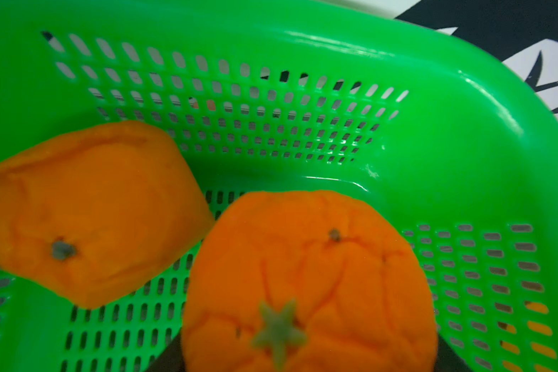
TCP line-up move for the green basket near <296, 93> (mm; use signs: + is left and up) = (2, 69)
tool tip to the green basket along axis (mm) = 43
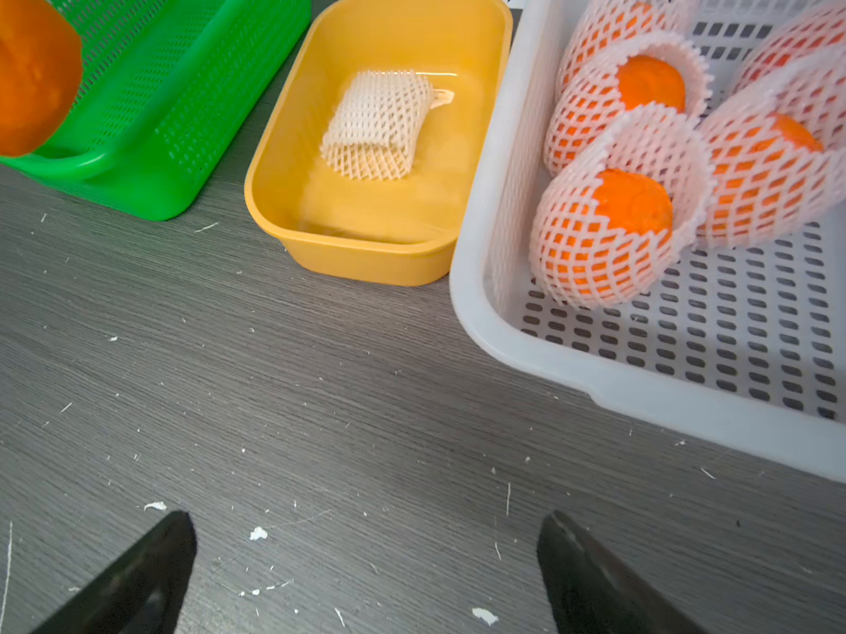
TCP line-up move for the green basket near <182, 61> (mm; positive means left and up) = (135, 129)
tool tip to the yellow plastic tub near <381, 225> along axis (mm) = 229
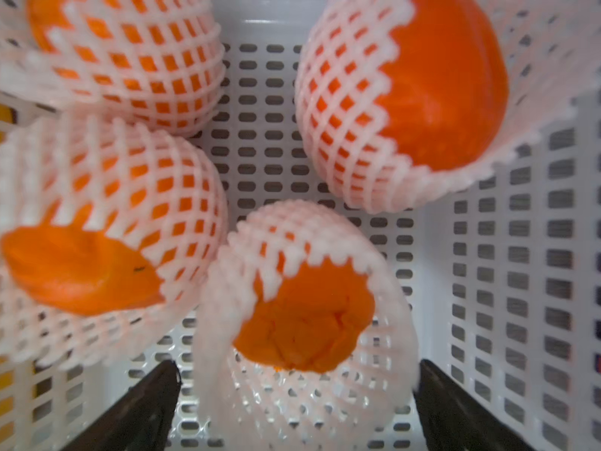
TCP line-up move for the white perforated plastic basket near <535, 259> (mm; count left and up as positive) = (-96, 31)
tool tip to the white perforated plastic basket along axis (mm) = 25
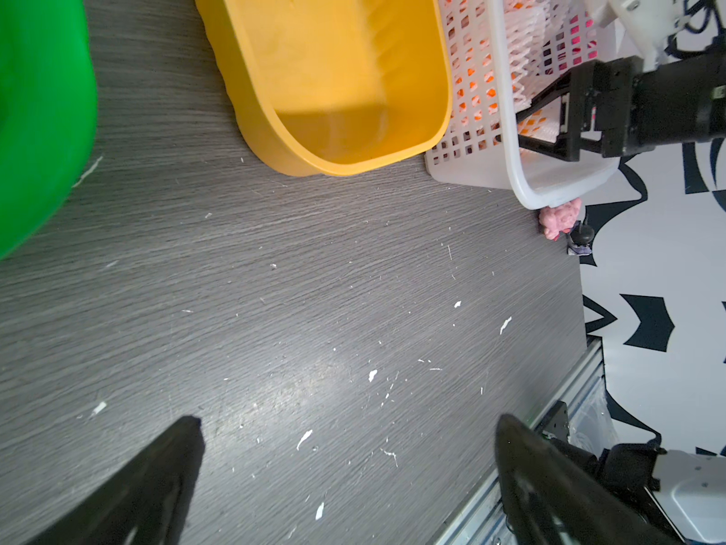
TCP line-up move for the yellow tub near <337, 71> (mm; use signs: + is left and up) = (2, 106)
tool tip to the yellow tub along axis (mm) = 220
